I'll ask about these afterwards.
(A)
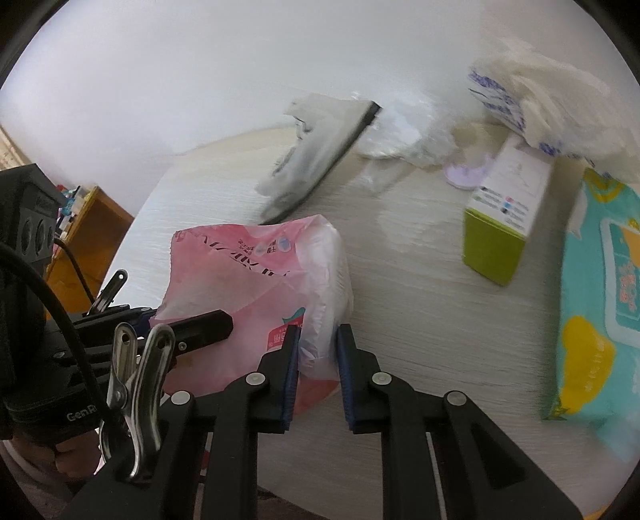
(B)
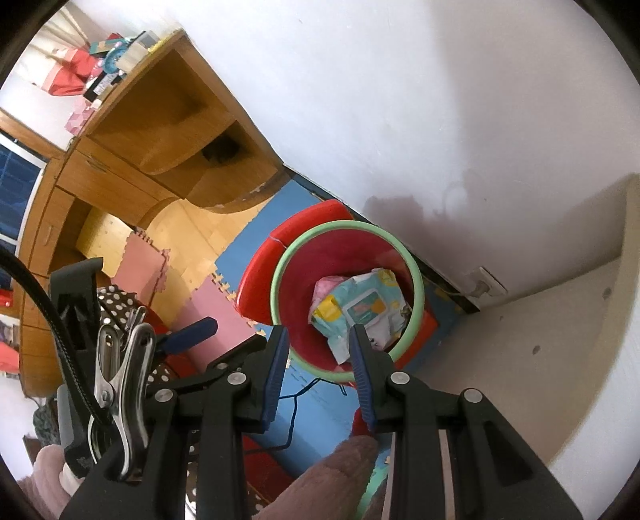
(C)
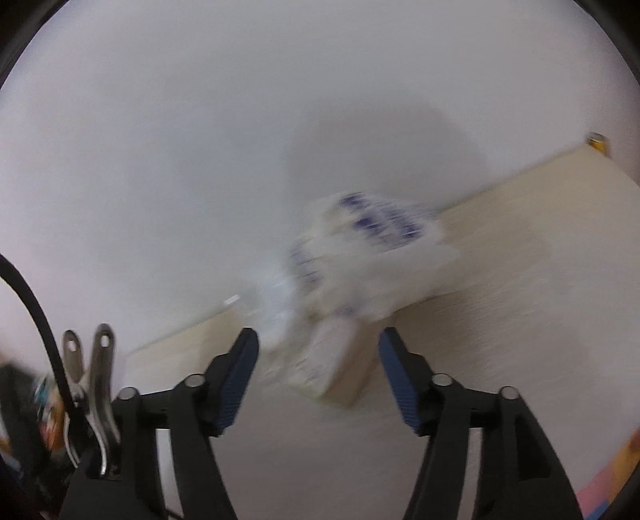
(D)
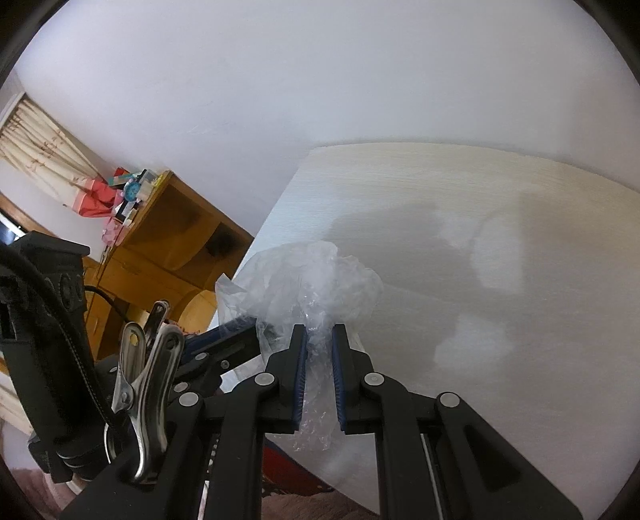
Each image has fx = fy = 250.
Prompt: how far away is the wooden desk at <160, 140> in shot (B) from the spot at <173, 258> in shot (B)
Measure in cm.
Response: 62.4 cm.

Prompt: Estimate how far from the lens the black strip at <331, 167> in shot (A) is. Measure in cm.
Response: 17.6 cm.

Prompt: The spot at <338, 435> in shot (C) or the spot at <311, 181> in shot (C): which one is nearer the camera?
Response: The spot at <338, 435> in shot (C).

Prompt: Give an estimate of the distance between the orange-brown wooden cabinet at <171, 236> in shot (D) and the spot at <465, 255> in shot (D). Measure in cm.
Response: 148.7 cm.

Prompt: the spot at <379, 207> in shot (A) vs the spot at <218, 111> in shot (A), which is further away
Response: The spot at <218, 111> in shot (A).

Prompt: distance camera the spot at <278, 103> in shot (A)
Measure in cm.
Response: 27.3 cm.

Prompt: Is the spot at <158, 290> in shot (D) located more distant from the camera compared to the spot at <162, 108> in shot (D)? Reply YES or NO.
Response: YES.

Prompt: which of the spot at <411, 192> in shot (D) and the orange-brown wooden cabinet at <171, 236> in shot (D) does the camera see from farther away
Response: The orange-brown wooden cabinet at <171, 236> in shot (D).

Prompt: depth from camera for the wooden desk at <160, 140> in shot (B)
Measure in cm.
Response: 76.7 cm.

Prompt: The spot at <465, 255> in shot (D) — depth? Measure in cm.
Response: 18.9 cm.

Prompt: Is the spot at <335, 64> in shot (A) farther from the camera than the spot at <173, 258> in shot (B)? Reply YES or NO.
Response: NO.

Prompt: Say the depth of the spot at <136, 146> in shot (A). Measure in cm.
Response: 43.7 cm.

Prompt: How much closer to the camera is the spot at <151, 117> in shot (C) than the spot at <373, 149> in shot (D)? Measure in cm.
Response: 12.5 cm.

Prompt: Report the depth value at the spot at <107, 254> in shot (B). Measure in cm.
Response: 131.6 cm.

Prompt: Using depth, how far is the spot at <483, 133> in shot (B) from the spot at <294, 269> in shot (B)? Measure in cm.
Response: 33.9 cm.

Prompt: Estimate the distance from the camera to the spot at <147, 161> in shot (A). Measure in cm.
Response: 48.7 cm.

